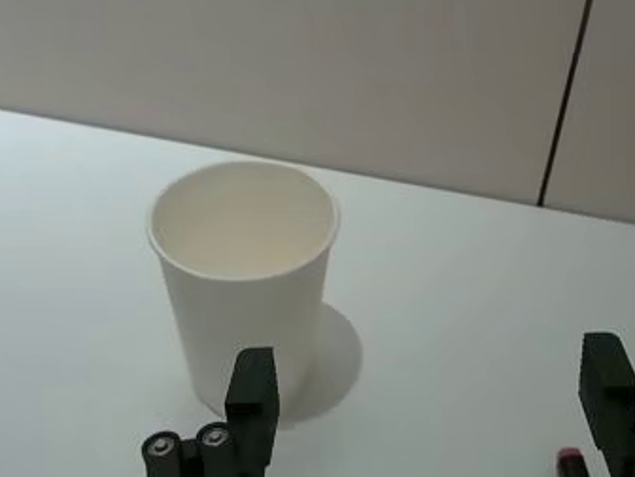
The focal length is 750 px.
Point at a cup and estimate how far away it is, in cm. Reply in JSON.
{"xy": [240, 233], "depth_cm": 38.6}
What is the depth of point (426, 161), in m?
0.550
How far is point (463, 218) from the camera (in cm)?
53.3
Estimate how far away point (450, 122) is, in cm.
52.9
